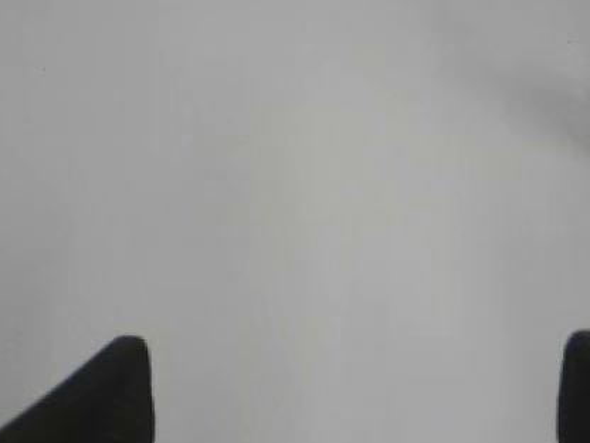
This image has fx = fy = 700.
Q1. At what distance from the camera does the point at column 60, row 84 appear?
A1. It's about 553 mm away.

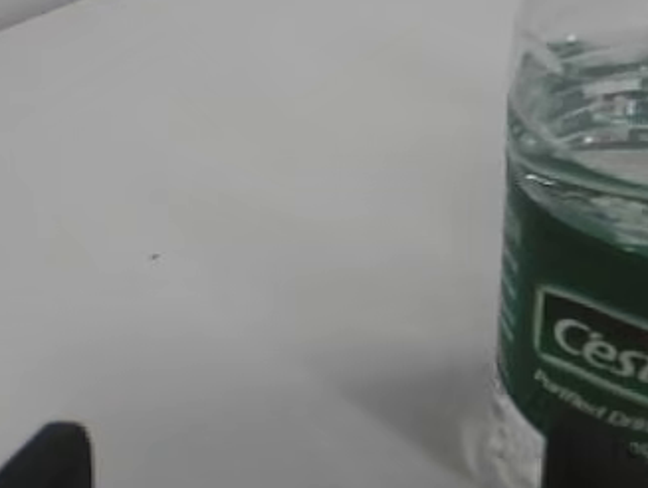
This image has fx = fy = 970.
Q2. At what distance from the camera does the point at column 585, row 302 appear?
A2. It's about 171 mm away.

